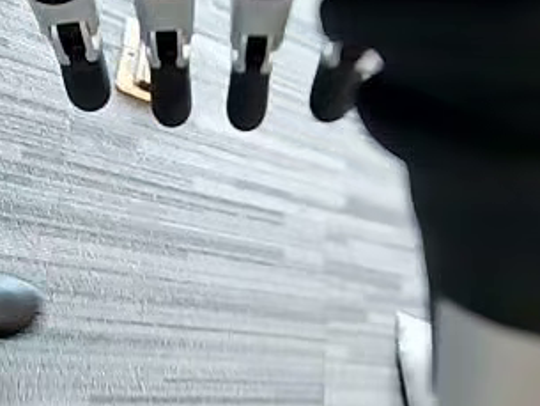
1. Say whether the surface at column 87, row 378 is located less than 20 in from the camera that shot this. Answer yes or no.
no
2. What's the distance to the surface at column 29, row 195 from the camera position? Tell me briefly.
Approximately 24.1 in.
3. Need the farther of the surface at column 369, row 84 and the surface at column 123, row 307 from the camera. Answer in a sentence.
The surface at column 123, row 307 lies farther out.
4. From the camera, how far is the surface at column 404, row 334? Answer in a sentence.
It's 37.8 in away.
